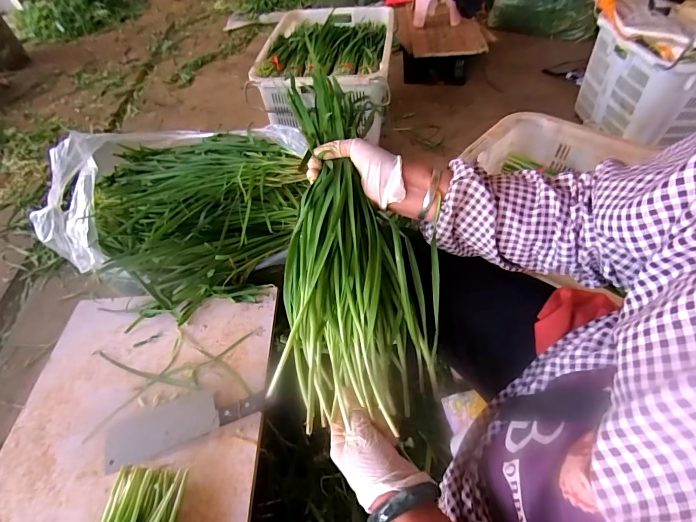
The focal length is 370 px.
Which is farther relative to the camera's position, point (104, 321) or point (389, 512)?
point (104, 321)

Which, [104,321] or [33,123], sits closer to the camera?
[104,321]

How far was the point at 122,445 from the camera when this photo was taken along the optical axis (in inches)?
22.00

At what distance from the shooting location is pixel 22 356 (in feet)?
3.462

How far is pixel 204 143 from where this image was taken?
90.6cm

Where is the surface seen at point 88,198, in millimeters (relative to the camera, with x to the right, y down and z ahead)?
(-552, -133, 787)

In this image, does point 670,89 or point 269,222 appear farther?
point 670,89

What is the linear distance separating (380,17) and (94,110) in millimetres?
1662

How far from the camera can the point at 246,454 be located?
1.739 feet

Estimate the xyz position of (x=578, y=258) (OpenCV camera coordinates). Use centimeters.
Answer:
(24.2, -0.3, 38.7)

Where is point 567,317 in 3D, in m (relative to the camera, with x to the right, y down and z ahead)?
(0.262, 0.068, 0.443)

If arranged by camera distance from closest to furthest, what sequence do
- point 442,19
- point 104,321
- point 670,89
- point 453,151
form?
1. point 104,321
2. point 670,89
3. point 453,151
4. point 442,19

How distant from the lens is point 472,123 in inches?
65.78

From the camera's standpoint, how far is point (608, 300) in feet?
1.487

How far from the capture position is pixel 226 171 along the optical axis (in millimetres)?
790

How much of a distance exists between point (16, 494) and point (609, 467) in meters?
0.737

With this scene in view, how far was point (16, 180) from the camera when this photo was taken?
167.2 cm

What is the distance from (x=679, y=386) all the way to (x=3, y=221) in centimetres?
204.1

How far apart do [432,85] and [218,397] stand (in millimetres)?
1851

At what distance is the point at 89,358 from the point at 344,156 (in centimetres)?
57.7

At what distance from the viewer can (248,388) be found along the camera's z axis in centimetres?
58.2

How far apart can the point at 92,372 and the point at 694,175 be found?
0.810 metres

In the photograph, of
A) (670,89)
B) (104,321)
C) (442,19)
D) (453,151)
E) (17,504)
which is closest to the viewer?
(17,504)
